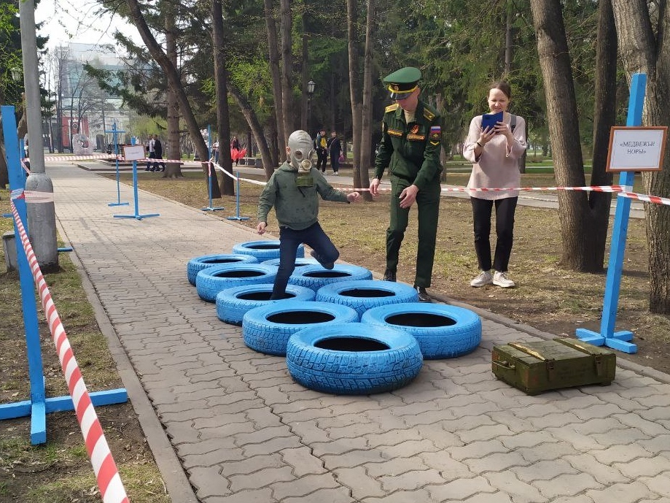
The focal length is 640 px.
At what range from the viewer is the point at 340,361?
4.12 metres

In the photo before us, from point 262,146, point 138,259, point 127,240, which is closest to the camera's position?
point 138,259

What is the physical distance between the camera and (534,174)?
115 feet

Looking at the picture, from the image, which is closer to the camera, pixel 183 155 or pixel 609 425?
pixel 609 425

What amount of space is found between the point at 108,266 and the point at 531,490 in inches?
283

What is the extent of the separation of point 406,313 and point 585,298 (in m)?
2.46

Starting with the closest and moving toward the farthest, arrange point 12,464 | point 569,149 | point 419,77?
point 12,464, point 419,77, point 569,149

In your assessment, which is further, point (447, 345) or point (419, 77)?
point (419, 77)

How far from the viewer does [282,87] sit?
17.9 metres

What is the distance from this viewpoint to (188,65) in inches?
1273

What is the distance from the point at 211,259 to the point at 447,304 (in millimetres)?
2942

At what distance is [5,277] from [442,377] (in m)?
5.93

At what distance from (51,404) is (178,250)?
6311 mm

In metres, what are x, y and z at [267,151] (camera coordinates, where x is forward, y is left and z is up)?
(20.78, 2.16, 3.22)

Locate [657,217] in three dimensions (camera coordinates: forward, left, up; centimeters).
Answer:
(583, -295, 31)

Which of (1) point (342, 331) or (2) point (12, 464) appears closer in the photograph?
(2) point (12, 464)

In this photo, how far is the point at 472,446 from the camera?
3.45m

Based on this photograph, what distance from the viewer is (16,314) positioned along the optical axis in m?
6.36

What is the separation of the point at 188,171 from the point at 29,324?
3830cm

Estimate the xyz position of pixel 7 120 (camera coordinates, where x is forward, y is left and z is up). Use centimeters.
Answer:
(416, 210, 84)

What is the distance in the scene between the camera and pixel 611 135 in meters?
4.86

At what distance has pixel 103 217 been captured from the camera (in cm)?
1511

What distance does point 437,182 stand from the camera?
20.5ft
